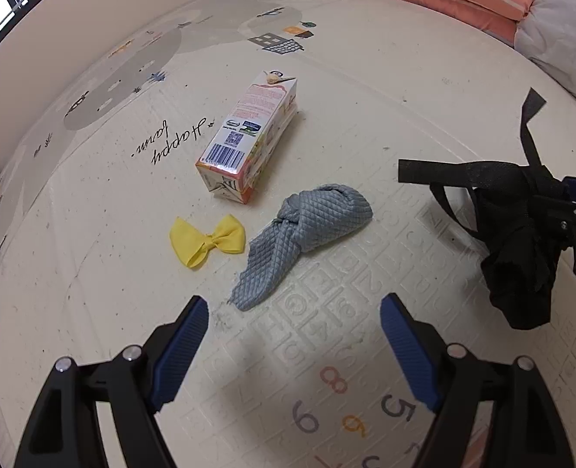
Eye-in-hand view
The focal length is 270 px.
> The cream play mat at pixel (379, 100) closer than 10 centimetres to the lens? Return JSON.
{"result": false}
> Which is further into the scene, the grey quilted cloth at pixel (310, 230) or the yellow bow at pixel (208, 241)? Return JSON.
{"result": "yellow bow"}
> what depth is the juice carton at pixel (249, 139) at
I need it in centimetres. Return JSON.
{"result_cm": 19}
